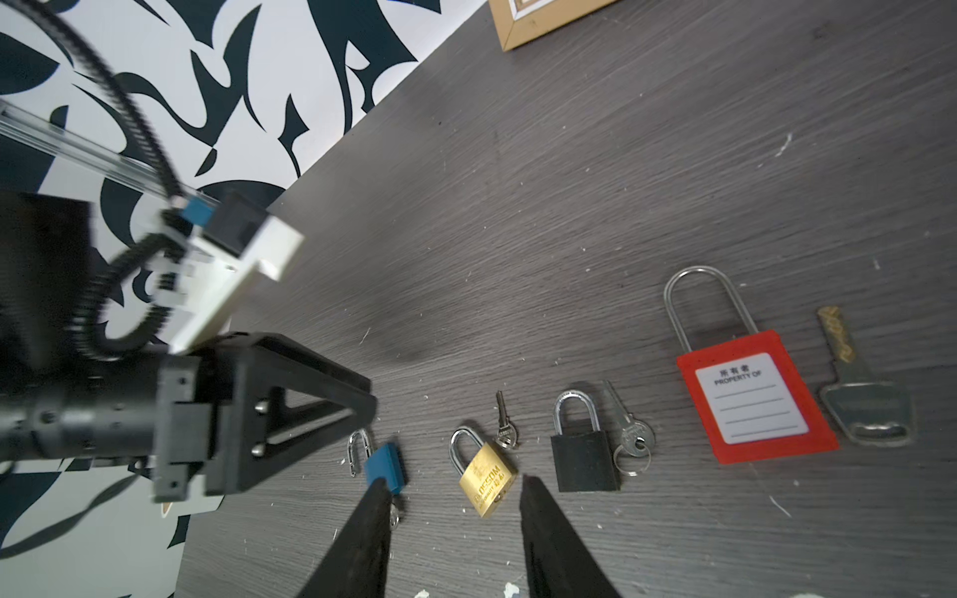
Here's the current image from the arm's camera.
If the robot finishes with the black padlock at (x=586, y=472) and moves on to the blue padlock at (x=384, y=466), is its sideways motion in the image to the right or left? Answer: Left
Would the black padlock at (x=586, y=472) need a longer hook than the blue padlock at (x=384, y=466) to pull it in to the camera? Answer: No
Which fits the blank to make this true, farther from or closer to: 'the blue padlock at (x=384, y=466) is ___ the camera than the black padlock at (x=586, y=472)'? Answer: Farther from
